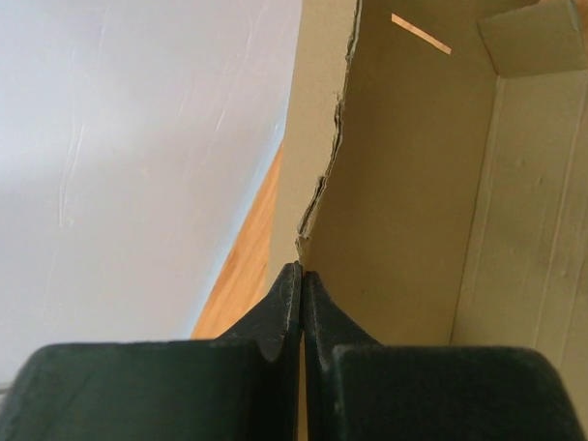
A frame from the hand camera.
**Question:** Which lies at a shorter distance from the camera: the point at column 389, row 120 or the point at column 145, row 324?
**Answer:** The point at column 389, row 120

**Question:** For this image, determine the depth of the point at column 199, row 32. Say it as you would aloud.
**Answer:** Four hundred twenty-four millimetres

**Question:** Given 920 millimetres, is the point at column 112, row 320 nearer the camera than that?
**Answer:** Yes

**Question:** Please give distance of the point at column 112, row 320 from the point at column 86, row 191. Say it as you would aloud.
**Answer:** Two hundred forty-seven millimetres

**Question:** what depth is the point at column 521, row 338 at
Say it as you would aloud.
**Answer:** Two hundred fifty-five millimetres

